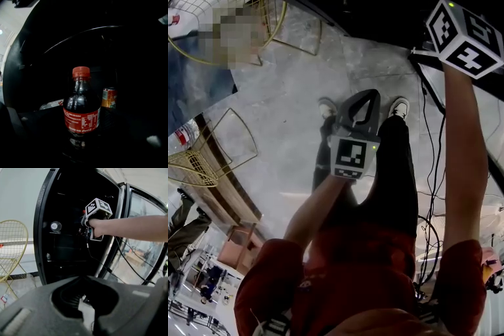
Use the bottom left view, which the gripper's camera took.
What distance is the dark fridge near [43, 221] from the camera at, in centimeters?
approx. 14.9 centimeters
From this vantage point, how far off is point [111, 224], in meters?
approx. 0.159 meters
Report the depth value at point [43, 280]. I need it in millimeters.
approx. 254 millimeters
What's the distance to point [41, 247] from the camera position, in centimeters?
approx. 17.4 centimeters
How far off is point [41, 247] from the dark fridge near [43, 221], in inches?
approx. 3.8 inches
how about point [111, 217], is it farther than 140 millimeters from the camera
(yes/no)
yes
